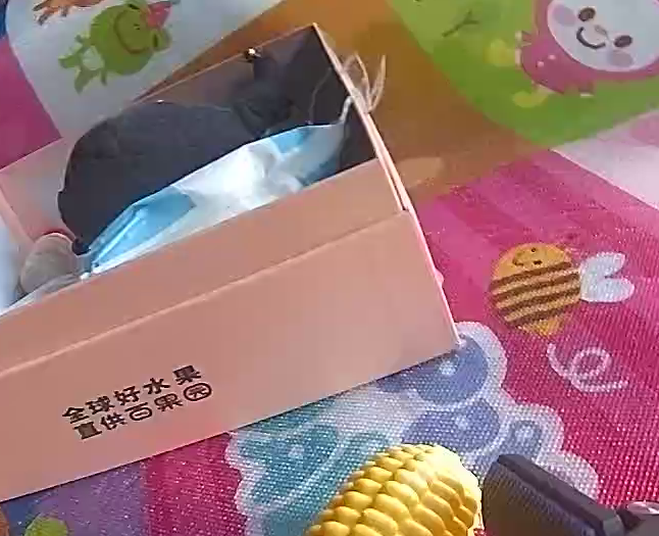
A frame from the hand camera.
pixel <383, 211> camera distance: 21 centimeters.
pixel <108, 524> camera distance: 22 centimeters.
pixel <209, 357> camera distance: 23 centimeters.
